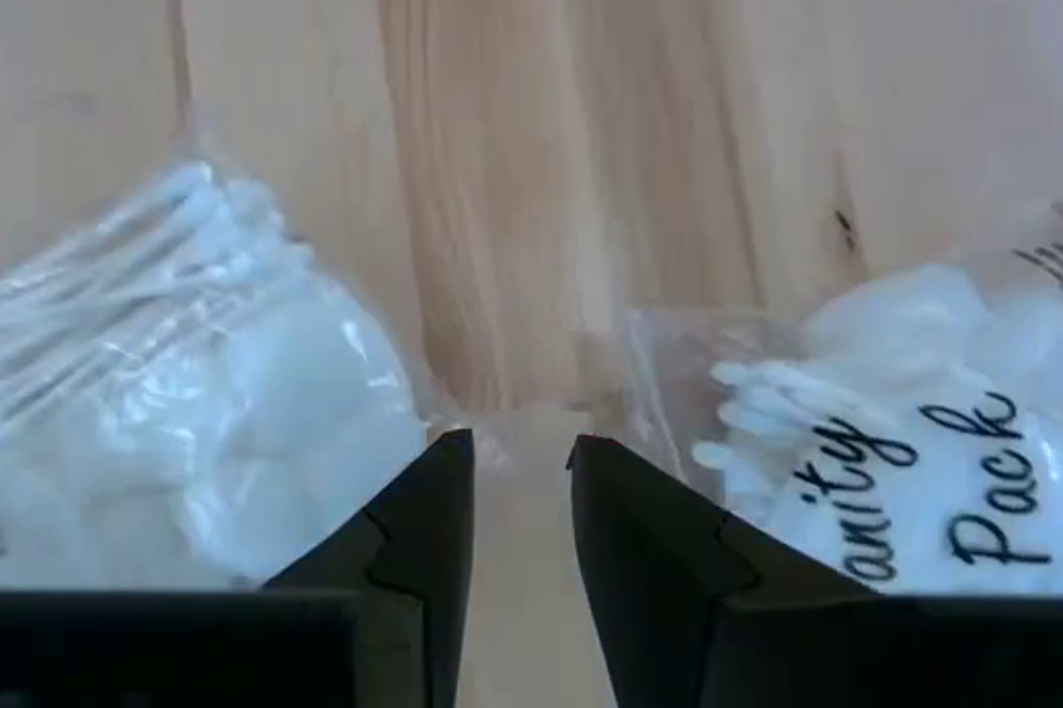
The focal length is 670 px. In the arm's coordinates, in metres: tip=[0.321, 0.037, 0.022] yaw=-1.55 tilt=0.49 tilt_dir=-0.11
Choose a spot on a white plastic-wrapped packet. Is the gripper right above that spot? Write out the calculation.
White plastic-wrapped packet: at (891, 427)
Where the gripper would land: (498, 448)
Error right in the picture ≈ 0.068 m
Error up in the picture ≈ 0.005 m
Picture right, in the arm's axes = (cos(yaw), sin(yaw)) = (cos(-1.55), sin(-1.55)) = (0.021, -1.000)
Picture up, in the arm's axes = (-sin(yaw), cos(yaw)) = (1.000, 0.021)
Move = error right * picture right + error up * picture up = 0.068 * (0.021, -1.000) + 0.005 * (1.000, 0.021) = (0.006, -0.068) m
New position = tip + move = (0.321, 0.037) + (0.006, -0.068) = (0.327, -0.031) m
Distance to move = sqrt(0.006^2 + (-0.068)^2) = 0.068 m
Lined up (within 0.02 m)? 0.068 >= 0.02, so no
